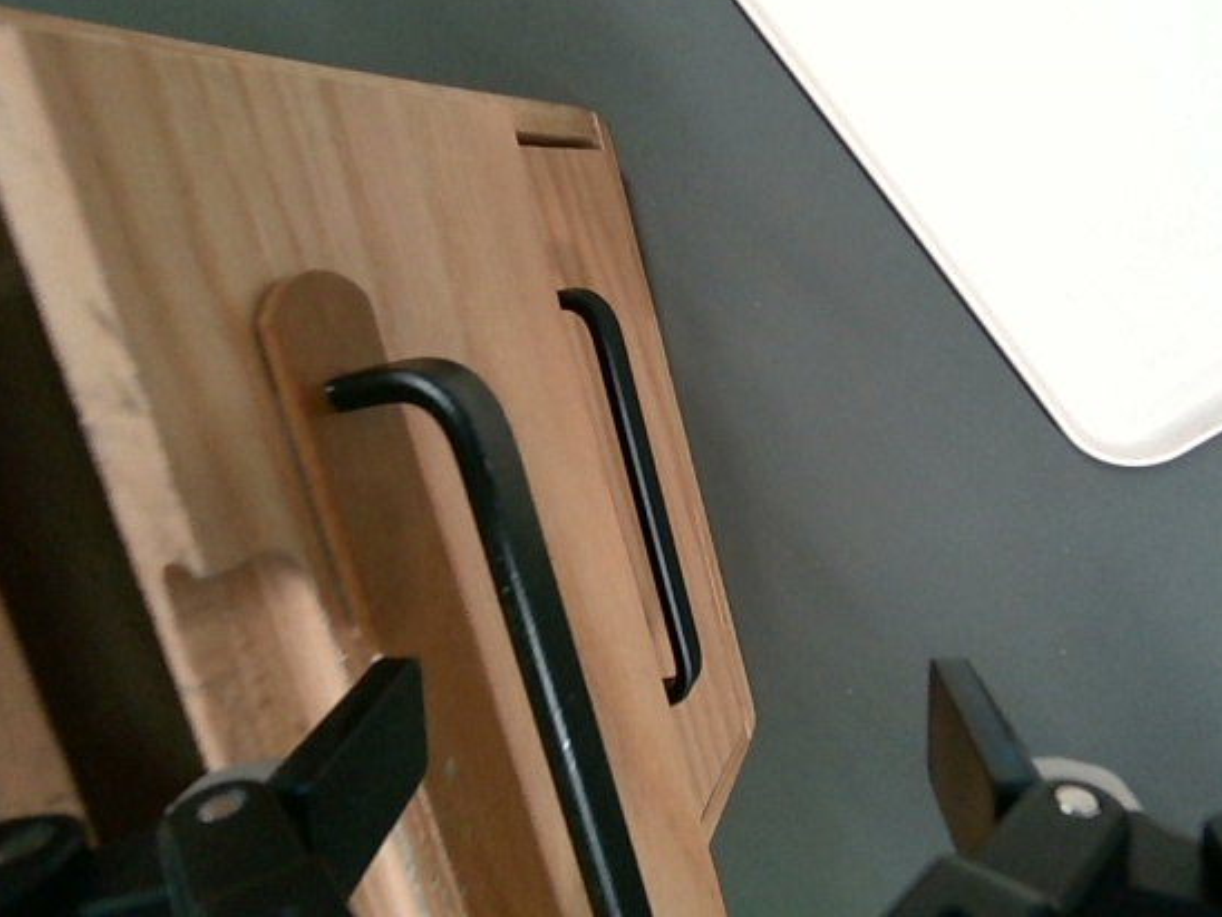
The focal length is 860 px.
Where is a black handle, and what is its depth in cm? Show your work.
Location: (598, 315)
Opposite edges: (583, 289), (692, 685)
Span in pixels = √((692 − 583)² + (685 − 289)²) = 411 px
Real span ≈ 16.0 cm
Distance from the camera = focal length × real span / span in pixels = 860 × 16.0 / 411 = 33.5 cm
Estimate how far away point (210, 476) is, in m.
0.146
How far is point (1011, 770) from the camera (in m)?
0.105
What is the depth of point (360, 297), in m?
0.185
